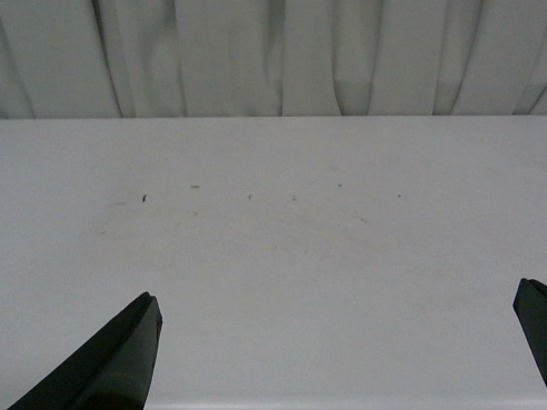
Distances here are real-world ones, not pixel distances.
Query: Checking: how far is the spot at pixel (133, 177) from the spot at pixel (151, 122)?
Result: 0.158 metres
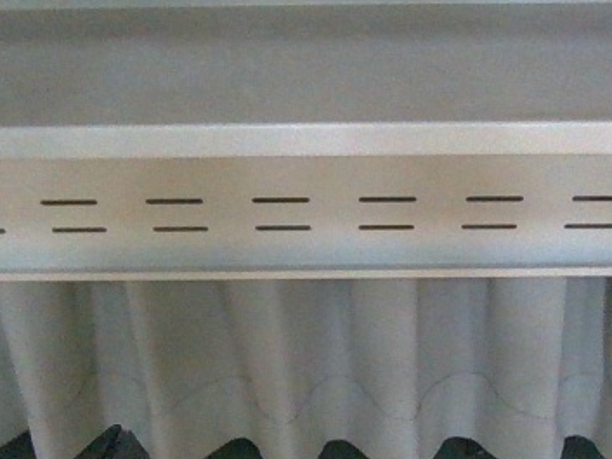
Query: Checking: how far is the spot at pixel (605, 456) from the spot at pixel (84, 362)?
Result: 0.576 metres
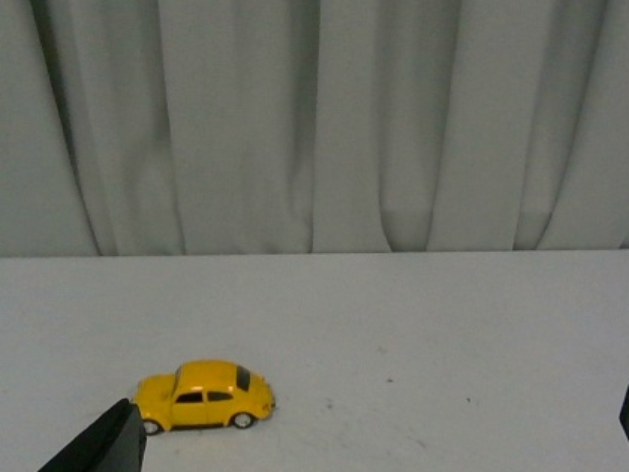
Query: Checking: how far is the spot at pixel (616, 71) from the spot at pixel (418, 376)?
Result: 0.334 metres
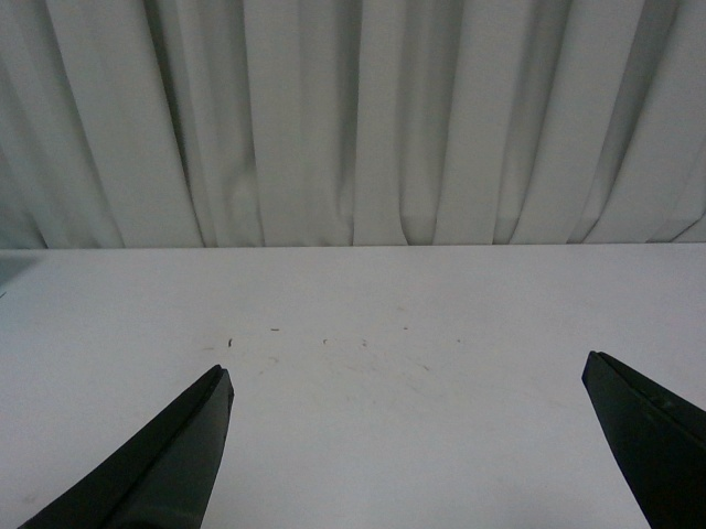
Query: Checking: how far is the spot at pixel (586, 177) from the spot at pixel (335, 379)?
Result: 0.433 metres
